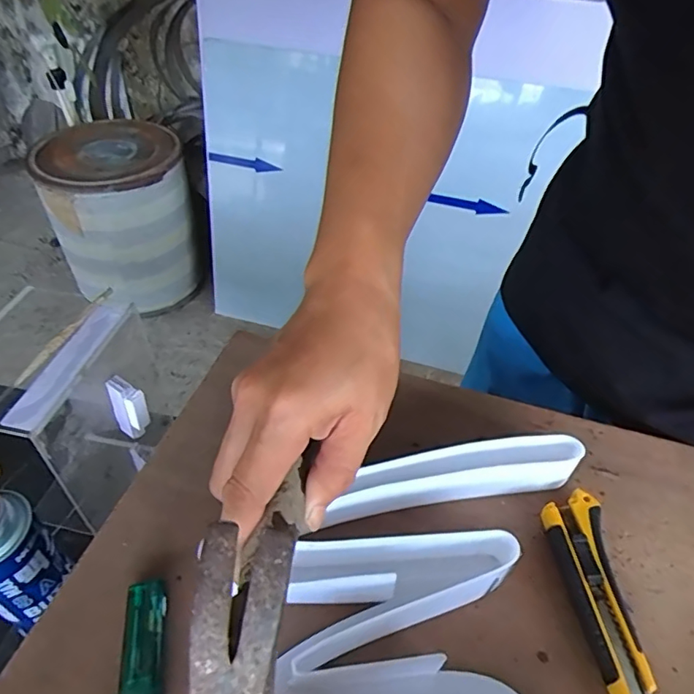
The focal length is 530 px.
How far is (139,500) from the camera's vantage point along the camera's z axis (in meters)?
0.392

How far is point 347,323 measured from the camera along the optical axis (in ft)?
0.923

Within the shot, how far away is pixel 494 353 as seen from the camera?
0.625 m

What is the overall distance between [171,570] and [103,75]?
2000 mm

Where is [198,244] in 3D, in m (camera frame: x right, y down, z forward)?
(-0.459, -0.317, 1.633)

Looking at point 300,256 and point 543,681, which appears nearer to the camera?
point 543,681

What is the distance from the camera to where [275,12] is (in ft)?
4.475

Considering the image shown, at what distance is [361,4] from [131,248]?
126.0 cm

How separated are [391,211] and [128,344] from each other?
310 mm

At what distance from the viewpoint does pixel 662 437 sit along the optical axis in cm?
45.0

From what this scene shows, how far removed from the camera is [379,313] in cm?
28.8

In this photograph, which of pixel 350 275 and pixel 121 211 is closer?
pixel 350 275

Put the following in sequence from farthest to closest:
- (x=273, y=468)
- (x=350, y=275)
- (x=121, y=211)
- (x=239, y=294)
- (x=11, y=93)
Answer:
1. (x=11, y=93)
2. (x=239, y=294)
3. (x=121, y=211)
4. (x=350, y=275)
5. (x=273, y=468)

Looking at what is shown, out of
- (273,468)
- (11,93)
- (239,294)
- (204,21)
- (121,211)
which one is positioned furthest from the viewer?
(11,93)

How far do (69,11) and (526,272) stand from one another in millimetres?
1987

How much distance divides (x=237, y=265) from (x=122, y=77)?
882 millimetres

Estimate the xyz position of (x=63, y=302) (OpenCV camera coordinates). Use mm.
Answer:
(-906, -141, 1694)

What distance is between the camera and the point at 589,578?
0.351 metres

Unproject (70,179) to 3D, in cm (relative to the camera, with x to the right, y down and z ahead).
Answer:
(-68.3, -41.4, 130.7)

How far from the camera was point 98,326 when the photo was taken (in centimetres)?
48.3

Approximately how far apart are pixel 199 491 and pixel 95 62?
1.960 metres

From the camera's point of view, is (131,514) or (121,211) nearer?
(131,514)

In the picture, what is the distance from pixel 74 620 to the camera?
1.097 ft
